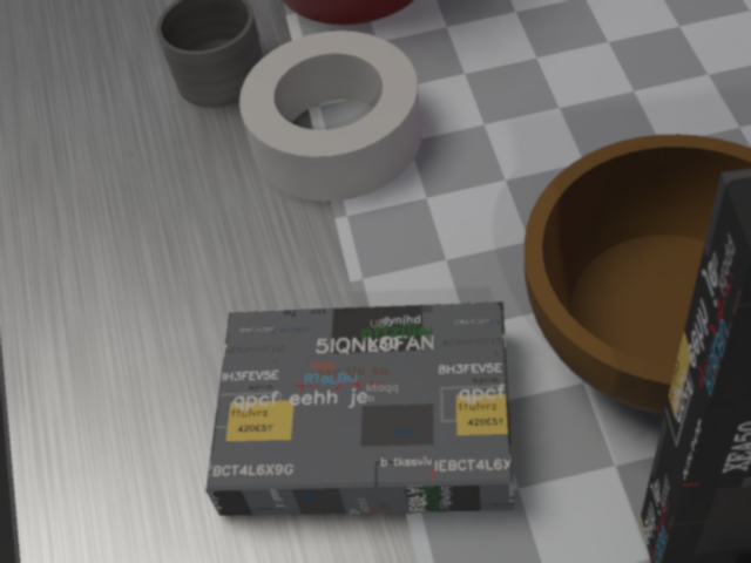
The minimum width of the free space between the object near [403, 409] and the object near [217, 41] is 91 mm.
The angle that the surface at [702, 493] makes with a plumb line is 0°.
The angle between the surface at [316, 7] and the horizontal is 73°.
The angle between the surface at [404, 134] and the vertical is 0°.
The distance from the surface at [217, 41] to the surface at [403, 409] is 162 mm.
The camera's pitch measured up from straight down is 37°.
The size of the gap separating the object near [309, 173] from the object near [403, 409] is 48 mm.
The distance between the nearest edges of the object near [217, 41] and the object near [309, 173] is 9 mm.
